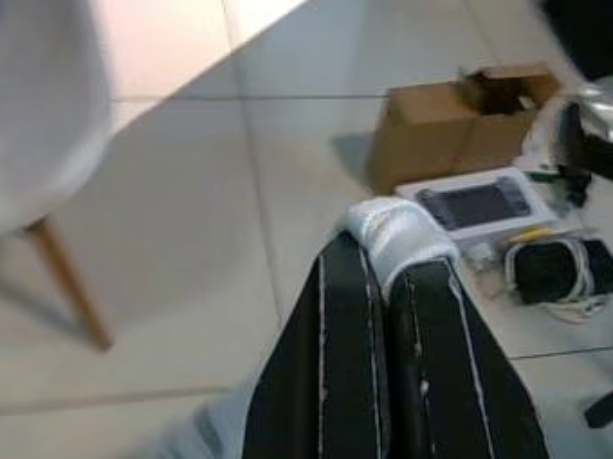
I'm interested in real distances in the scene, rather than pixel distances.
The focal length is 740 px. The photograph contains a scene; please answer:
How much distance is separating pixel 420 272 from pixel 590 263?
1102 mm

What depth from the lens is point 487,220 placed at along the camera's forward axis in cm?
115.1

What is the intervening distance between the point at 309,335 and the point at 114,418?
3.016 ft

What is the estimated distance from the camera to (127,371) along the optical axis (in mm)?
979

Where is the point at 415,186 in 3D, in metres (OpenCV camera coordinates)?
(0.175, -0.071, 1.182)

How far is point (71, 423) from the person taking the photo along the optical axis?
3.055 ft

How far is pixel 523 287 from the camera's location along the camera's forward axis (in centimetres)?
110.4

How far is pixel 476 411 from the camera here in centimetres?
7.5

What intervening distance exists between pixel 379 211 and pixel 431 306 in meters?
0.02

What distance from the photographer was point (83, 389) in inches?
37.69

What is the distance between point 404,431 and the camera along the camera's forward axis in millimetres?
74

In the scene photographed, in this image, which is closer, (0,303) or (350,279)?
(350,279)

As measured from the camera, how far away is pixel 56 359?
3.204 feet

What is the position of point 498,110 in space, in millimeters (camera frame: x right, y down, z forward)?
(304, -189, 1147)

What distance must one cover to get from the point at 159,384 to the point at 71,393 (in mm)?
109

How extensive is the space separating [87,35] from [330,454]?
79.2 cm

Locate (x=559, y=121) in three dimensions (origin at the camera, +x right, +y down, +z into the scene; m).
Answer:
(0.481, -0.205, 1.371)

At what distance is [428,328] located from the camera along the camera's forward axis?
83mm

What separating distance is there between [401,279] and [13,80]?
77.0 cm
